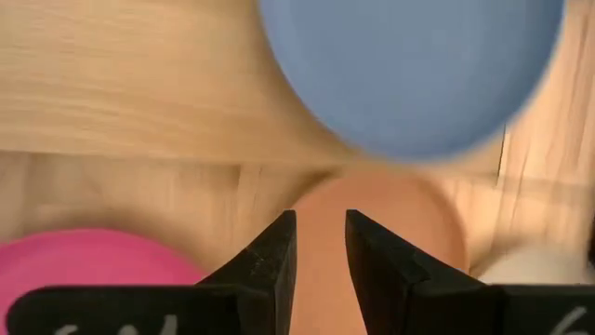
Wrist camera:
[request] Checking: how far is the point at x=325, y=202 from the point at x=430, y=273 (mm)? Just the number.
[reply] 190
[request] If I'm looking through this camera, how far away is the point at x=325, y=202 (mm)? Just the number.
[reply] 252
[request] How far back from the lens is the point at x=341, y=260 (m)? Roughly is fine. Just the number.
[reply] 0.26
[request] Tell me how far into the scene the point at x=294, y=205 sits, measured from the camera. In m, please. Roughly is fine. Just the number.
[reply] 0.25
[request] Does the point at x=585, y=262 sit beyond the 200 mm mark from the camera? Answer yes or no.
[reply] yes
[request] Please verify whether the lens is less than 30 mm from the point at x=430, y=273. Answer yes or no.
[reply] no
